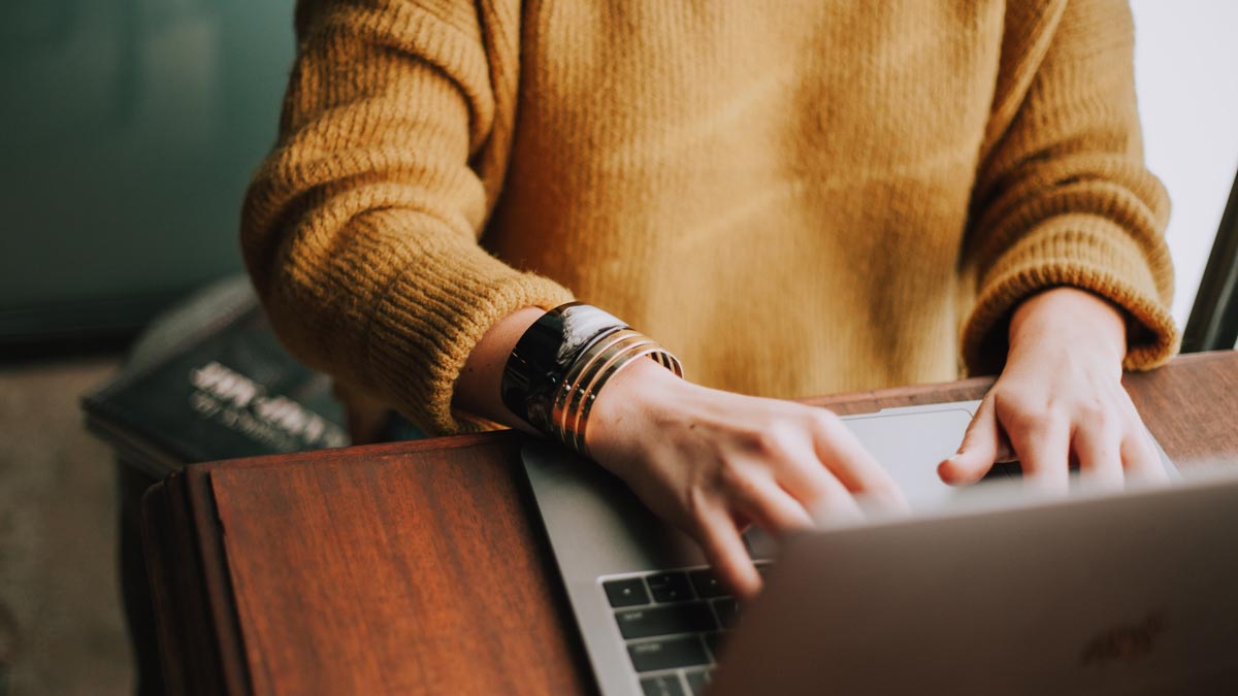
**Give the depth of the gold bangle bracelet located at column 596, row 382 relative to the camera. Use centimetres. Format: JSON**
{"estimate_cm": 62.3}

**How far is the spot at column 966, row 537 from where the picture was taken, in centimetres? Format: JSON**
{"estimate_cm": 44.4}

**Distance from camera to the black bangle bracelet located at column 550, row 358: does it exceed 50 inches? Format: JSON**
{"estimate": false}

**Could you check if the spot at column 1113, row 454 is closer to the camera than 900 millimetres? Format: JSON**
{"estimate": true}

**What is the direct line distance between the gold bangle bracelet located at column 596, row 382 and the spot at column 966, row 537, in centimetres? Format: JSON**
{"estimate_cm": 22.4}

